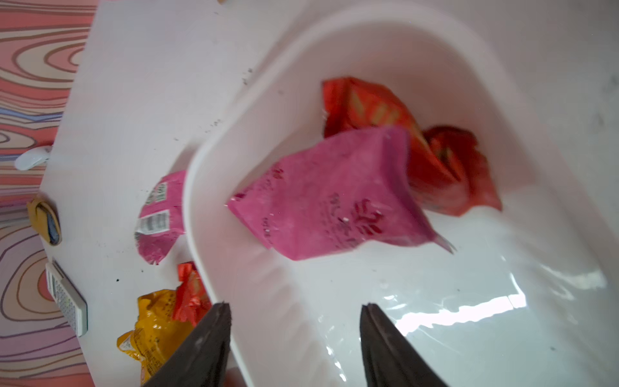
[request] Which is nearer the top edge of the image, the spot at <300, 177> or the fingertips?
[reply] the spot at <300, 177>
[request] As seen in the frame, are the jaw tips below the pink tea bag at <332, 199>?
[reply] yes
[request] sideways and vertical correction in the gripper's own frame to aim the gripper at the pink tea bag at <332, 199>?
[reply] right by 1.4 cm, then up by 3.8 cm
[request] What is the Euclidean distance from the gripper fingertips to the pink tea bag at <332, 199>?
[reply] 5.1 cm
